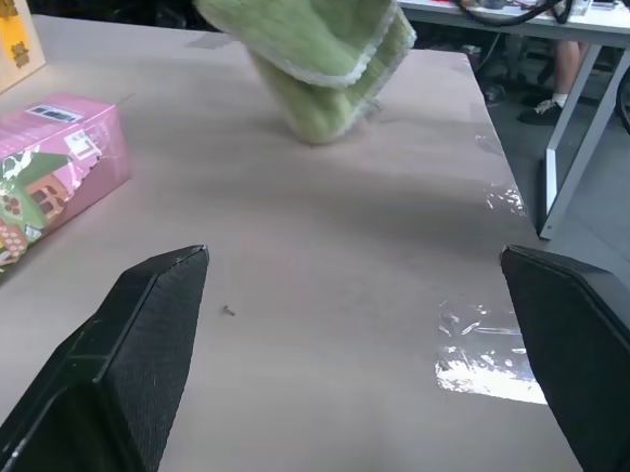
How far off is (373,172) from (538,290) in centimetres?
24.2

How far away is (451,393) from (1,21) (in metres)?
0.514

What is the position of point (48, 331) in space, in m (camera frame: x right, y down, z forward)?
(-0.120, 0.043, 0.189)

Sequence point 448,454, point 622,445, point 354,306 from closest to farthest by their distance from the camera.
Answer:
point 622,445 < point 448,454 < point 354,306

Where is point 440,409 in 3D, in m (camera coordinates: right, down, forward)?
(0.048, 0.067, 0.165)

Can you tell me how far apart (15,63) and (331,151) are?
354 millimetres

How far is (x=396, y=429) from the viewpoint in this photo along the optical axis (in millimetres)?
158

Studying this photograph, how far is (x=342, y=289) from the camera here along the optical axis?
8.57 inches

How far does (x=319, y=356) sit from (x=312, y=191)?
0.139 m

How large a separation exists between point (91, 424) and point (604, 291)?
0.081 metres

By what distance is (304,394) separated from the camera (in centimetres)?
16.8

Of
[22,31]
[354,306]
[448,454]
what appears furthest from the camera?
[22,31]

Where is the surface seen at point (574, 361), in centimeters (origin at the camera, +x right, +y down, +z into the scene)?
(4.5, 2.2, 7.4)

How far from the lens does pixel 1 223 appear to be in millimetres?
204

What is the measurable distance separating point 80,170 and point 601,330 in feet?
0.869

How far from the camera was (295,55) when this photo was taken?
0.928 ft

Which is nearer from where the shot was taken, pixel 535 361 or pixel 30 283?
pixel 535 361

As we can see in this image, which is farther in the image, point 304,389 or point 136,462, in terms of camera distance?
point 304,389

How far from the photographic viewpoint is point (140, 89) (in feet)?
1.438

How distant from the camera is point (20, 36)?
0.439 meters

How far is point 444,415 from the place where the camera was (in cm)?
16.3

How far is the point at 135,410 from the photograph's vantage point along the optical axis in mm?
64
